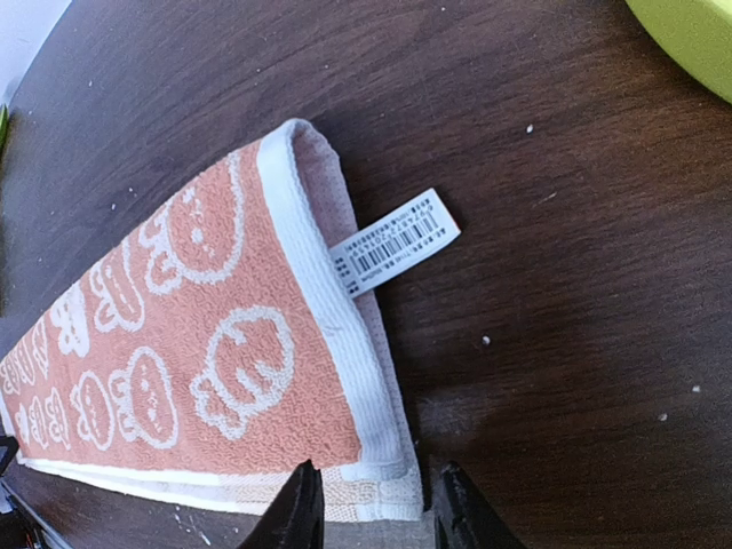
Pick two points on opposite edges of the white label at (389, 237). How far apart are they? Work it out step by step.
Actual size ~ 1.6 cm
Opposite edges: (379, 221), (408, 268)
Size in the image = sqrt((408 - 379)**2 + (268 - 221)**2) = 55 px
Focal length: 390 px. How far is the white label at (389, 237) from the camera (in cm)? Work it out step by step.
Distance from the camera = focal length * actual size / size in the image = 390 * 1.6 / 55 = 11.3 cm
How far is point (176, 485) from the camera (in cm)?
15.1
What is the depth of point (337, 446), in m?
0.107
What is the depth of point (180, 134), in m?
0.165
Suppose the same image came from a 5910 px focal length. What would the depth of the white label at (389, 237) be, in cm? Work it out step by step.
Distance from the camera = focal length * actual size / size in the image = 5910 * 1.6 / 55 = 171.9 cm
